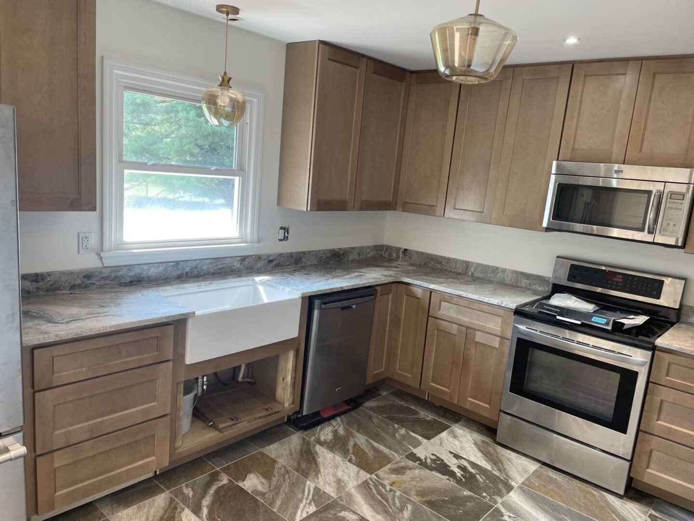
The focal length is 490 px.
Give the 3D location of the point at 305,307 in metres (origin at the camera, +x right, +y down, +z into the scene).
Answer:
(-0.25, 0.28, 2.90)

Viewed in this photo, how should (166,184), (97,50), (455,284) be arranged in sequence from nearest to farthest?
(97,50) → (166,184) → (455,284)

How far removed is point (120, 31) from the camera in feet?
8.01

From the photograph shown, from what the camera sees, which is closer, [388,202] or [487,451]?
[487,451]

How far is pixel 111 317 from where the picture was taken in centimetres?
212

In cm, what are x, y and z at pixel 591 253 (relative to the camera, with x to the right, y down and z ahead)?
(161, -4, 323)

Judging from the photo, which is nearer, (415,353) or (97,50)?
(97,50)

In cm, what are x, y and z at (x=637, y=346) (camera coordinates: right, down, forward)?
(150, 44, 253)

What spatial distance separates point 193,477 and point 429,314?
1774mm

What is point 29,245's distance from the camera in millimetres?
2322

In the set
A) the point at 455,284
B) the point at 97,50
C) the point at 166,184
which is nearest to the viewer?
the point at 97,50

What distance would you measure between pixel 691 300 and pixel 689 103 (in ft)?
3.68

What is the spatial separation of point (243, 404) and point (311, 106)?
6.19ft

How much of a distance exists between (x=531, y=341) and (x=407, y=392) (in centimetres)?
113

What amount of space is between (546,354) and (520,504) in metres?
0.82

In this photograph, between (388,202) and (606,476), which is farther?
(388,202)

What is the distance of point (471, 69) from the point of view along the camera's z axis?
131cm

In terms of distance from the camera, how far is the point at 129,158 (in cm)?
263

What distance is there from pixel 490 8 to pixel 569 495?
2493 mm

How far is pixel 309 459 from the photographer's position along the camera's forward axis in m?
2.73

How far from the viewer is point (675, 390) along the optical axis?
2.47 m

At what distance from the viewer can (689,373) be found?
243 cm

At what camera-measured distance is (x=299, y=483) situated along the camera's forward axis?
8.27ft
